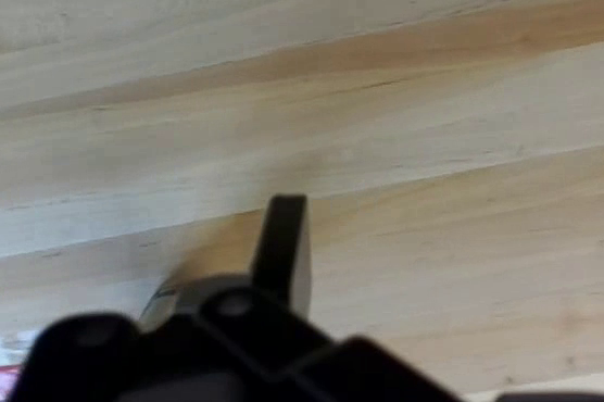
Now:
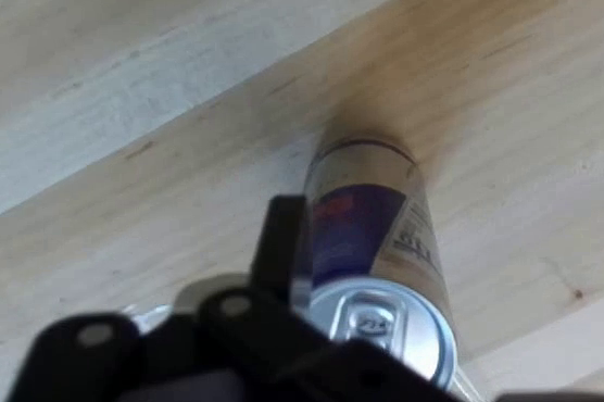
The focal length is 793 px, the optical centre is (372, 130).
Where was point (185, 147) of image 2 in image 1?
[79, 261]
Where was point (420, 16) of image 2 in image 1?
[243, 229]
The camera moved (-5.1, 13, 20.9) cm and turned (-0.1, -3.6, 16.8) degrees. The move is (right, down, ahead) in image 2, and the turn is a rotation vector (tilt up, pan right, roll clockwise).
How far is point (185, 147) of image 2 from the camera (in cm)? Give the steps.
In image 1: (79, 261)
Lens distortion: small
Corrected for the turn = (79, 261) rotated by (0.1, 3.6, -16.8) degrees = (183, 328)
Parallax in y = 328 - 147 = 181 px
Pixels from centre = 328 - 130 = 198 px
Depth = (focal length * move down - pixels from centre * move ahead) / parallax = (793 * 13 - 198 * 20.9) / 181 = (10309 - 4138.2) / 181 = 6170.8 / 181 = 34.1 cm
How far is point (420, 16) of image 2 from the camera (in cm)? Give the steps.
In image 1: (243, 229)
Lens distortion: small
Corrected for the turn = (243, 229) rotated by (0.1, 3.6, -16.8) degrees = (327, 253)
Parallax in y = 253 - 16 = 237 px
Pixels from centre = 253 - 130 = 123 px
Depth = (focal length * move down - pixels from centre * move ahead) / parallax = (793 * 13 - 123 * 20.9) / 237 = (10309 - 2570.7) / 237 = 7738.3 / 237 = 32.7 cm
